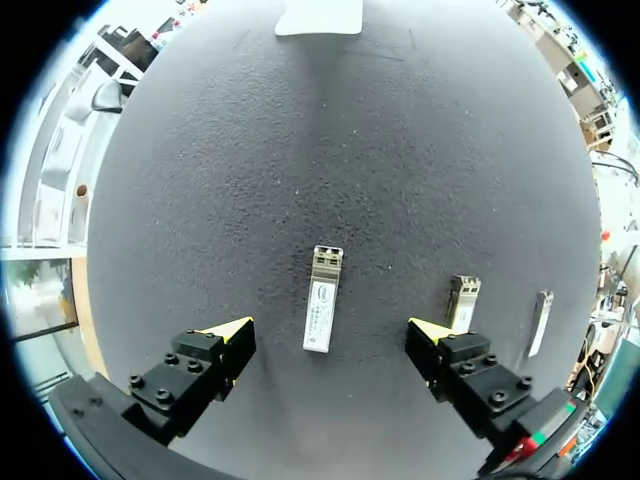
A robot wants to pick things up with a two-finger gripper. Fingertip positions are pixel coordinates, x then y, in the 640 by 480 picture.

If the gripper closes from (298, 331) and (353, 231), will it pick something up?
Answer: No

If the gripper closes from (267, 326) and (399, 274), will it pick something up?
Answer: No

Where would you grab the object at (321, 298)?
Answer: [[313, 364], [351, 231]]

